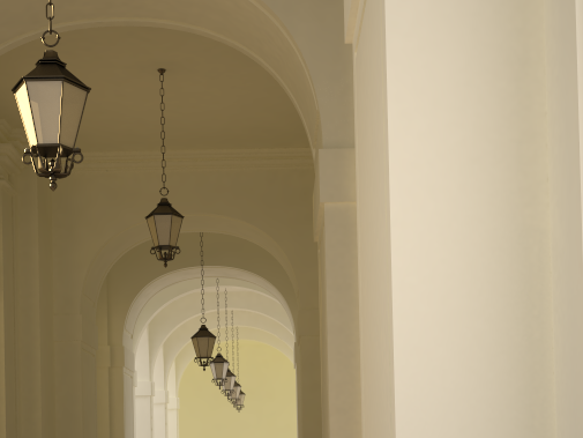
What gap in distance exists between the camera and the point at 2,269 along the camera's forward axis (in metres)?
14.9

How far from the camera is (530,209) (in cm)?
358

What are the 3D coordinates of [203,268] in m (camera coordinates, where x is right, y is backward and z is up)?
(-1.85, -21.58, -1.04)

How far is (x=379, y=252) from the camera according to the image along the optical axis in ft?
12.9

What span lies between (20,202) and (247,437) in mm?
27936

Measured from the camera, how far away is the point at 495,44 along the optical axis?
371 centimetres

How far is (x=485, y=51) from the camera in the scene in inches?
146

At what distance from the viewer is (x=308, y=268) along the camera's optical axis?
16744mm

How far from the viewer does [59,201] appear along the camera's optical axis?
1695cm

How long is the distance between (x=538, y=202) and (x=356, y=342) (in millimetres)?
4506

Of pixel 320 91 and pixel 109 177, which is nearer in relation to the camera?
pixel 320 91

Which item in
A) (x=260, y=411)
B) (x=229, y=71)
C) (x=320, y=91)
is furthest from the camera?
(x=260, y=411)

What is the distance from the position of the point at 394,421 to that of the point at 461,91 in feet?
3.81

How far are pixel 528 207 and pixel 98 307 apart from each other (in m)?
18.1

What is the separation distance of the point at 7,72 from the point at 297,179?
522cm

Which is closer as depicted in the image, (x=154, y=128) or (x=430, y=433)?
(x=430, y=433)

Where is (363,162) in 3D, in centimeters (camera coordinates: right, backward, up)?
(32, -465, 24)

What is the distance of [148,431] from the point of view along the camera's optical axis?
29324mm

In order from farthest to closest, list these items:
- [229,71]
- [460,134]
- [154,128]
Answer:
[154,128] > [229,71] > [460,134]

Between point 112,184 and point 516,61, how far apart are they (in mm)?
13844

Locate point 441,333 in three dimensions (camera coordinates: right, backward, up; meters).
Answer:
(0.52, -3.48, -0.39)

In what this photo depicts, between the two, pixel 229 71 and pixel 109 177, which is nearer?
pixel 229 71

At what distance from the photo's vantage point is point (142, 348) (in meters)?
29.7
